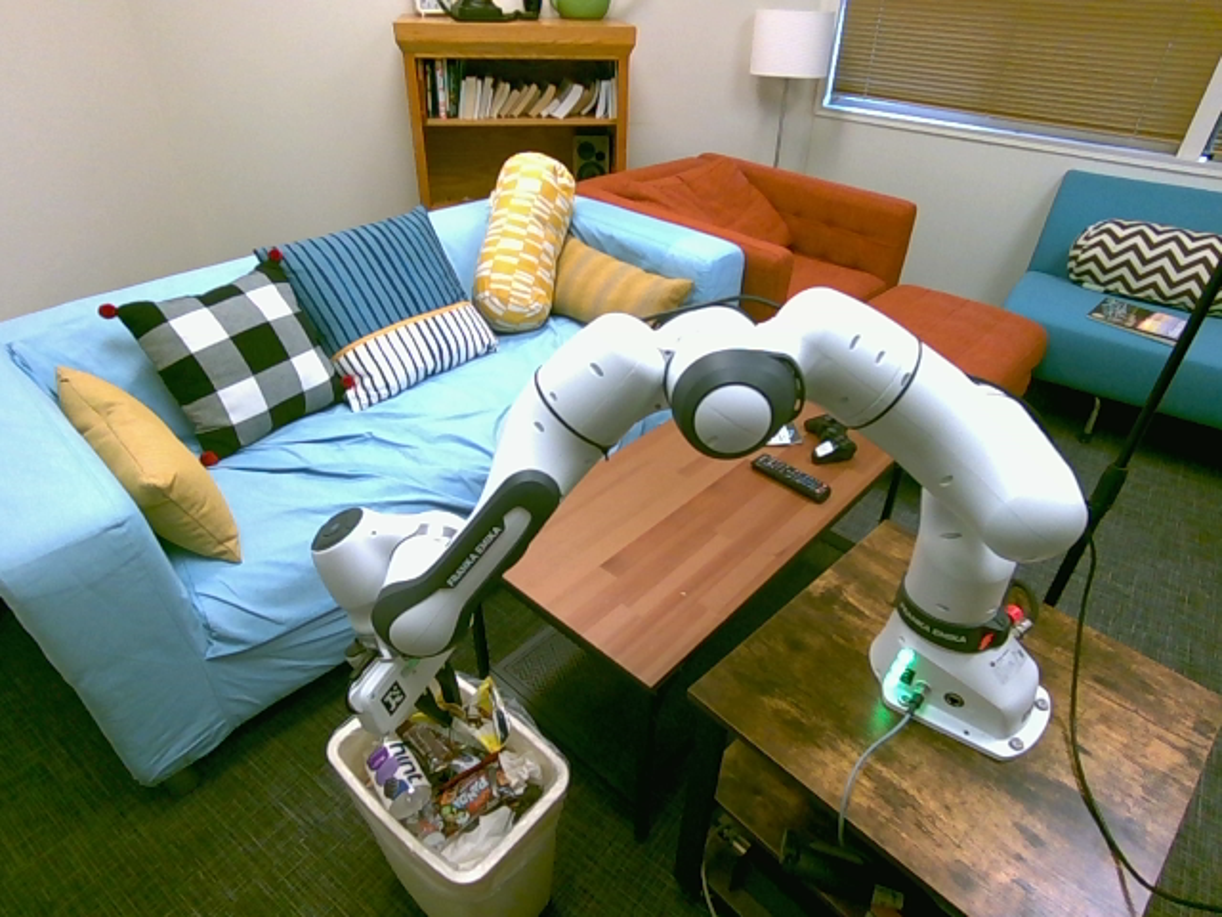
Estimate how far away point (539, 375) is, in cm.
77.2
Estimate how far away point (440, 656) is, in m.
0.976
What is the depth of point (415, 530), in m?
0.850
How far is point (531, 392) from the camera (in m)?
0.763
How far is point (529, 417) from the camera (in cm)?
75.5
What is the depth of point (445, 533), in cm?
84.8
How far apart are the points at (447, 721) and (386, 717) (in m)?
0.122
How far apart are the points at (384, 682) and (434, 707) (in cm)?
11.0
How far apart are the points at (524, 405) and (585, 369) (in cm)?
7.8
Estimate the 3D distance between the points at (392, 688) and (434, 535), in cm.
21.4
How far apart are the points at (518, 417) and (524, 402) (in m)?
0.017
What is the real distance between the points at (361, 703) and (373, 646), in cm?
6.5
